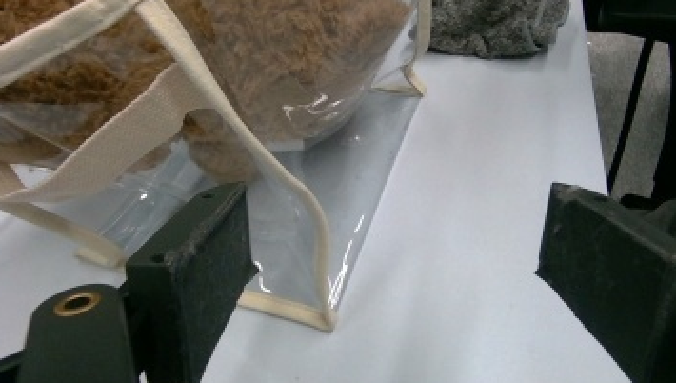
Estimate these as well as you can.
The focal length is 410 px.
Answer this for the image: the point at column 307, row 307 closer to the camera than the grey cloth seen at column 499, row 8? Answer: yes
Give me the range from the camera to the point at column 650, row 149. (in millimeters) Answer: Estimated at 1168 mm.
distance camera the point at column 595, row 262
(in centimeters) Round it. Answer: Approximately 8 cm.
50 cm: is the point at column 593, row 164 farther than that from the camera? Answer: no
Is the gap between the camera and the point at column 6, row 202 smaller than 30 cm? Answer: yes
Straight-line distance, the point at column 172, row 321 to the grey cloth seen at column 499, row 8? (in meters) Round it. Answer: My estimate is 0.45 m.
